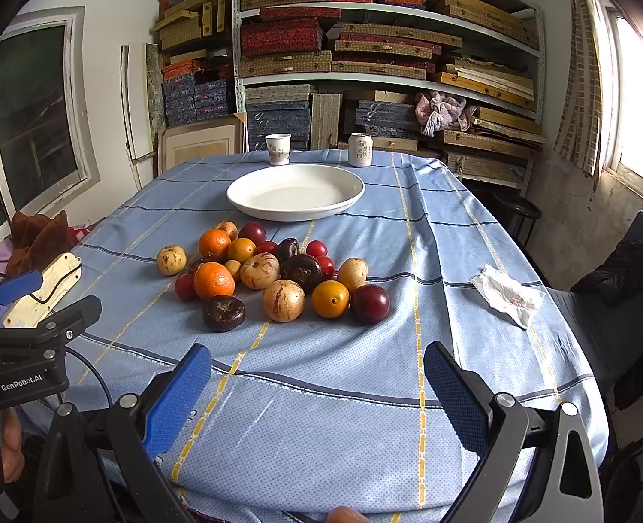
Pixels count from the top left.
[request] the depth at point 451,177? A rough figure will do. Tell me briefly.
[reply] 0.61 m.
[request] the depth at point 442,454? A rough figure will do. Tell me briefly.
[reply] 0.14 m.
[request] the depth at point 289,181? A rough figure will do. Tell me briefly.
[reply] 0.56 m.
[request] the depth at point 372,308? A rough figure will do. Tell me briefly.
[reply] 0.24 m.
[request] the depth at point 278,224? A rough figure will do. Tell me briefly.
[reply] 0.42 m.
